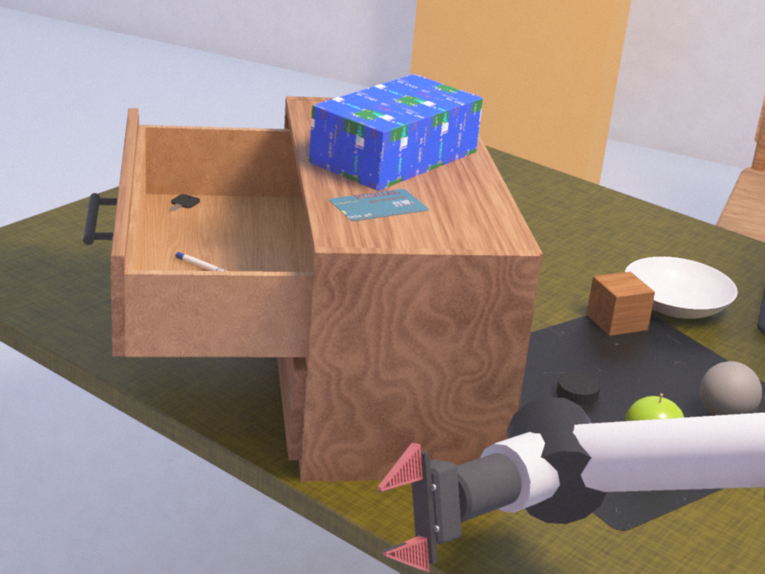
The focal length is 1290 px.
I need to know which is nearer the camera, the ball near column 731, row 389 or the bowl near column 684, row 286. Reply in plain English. The ball is the nearer one.
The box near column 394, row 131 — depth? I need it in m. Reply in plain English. I'd say 1.28 m.
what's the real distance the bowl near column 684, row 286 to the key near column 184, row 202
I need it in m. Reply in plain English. That's roughly 0.68 m.
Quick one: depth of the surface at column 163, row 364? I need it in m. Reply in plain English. The camera is 1.45 m from the surface at column 163, row 364.
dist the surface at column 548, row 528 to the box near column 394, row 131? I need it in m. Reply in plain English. Close to 0.42 m.
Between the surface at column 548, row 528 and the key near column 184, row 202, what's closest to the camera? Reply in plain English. The surface at column 548, row 528 is nearer the lens.
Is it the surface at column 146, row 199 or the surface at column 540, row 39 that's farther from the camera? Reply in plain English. The surface at column 540, row 39 is further away.
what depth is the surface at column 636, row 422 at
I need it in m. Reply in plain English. I'd estimate 1.10 m.
